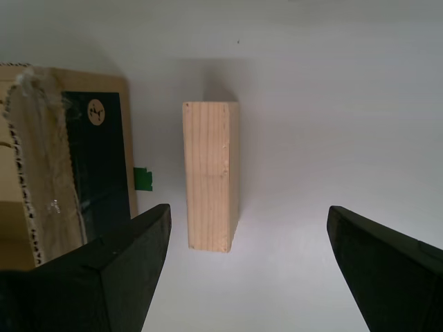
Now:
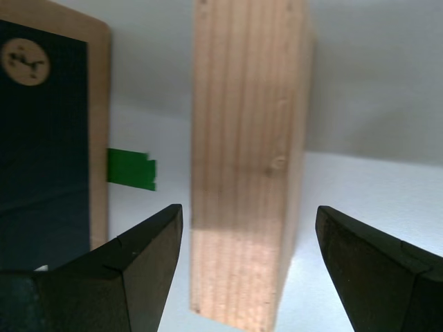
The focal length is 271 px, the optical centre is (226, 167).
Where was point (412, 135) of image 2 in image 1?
[291, 150]
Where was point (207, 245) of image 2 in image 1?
[196, 213]
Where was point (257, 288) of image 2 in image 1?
[221, 229]
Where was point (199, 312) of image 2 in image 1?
[193, 247]
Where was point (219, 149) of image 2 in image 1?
[199, 168]
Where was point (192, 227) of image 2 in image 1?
[187, 205]
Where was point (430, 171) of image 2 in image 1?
[301, 167]
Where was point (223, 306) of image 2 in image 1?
[205, 242]
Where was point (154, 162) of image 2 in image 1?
[151, 173]
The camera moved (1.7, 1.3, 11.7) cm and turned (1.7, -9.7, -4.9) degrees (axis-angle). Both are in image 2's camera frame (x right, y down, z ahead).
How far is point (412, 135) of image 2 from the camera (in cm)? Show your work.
In image 1: (291, 150)
Lens distortion: small
Without the rotation = (291, 150) rotated by (-1.7, 9.7, 4.9) degrees = (343, 165)
Disparity in x = 343 - 412 = -69 px
Pixels from centre = 343 - 226 = 117 px
Depth = (focal length * move right - pixels from centre * move ahead) / disparity = (271 * 1.7 - 117 * 11.7) / (-69) = (460.7 - 1368.9) / (-69) = -908.2 / (-69) = 13.2 cm
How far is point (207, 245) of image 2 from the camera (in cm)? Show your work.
In image 1: (196, 213)
Lens distortion: small
Without the rotation = (196, 213) rotated by (-1.7, 9.7, 4.9) degrees = (238, 220)
Disparity in x = 238 - 207 = 31 px
Pixels from centre = 238 - 226 = 12 px
Depth = (focal length * move right - pixels from centre * move ahead) / disparity = (271 * 1.7 - 12 * 11.7) / 31 = (460.7 - 140.4) / 31 = 320.3 / 31 = 10.3 cm
